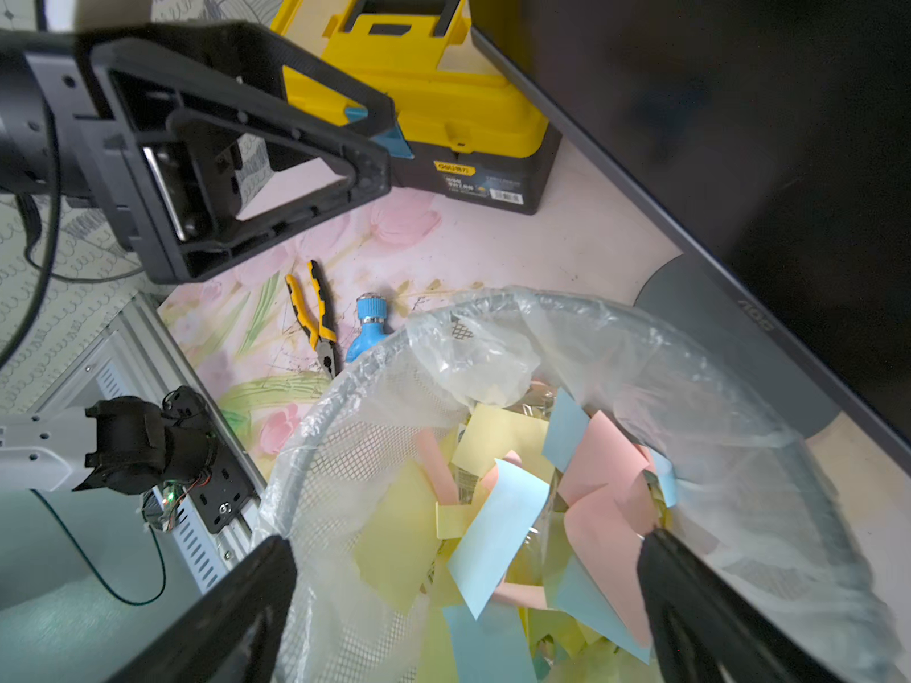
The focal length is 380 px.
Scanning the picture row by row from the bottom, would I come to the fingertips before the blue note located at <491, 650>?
No.
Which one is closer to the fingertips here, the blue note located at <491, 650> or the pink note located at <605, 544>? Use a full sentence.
For the blue note located at <491, 650> versus the pink note located at <605, 544>, the item nearer the tool tip is the blue note.
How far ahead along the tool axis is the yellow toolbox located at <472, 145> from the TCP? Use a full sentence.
Ignoring sideways offset, the yellow toolbox is ahead of the fingertips along the gripper's axis by 0.363 m.
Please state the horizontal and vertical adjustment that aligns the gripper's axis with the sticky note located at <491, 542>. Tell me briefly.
The gripper should go 0.017 m right and 0.120 m down.
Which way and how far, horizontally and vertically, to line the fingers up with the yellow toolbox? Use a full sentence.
Getting the TCP in line with the yellow toolbox takes 0.008 m right and 0.074 m up.
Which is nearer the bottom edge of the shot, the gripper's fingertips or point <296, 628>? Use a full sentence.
Point <296, 628> is closer to the bottom edge than the gripper's fingertips.
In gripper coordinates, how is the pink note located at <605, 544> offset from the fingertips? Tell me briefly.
Move 0.090 m right, 0.132 m down and 0.100 m forward.
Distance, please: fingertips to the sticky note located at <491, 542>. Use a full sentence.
The gap from the gripper tips to the sticky note located at <491, 542> is around 0.152 m.
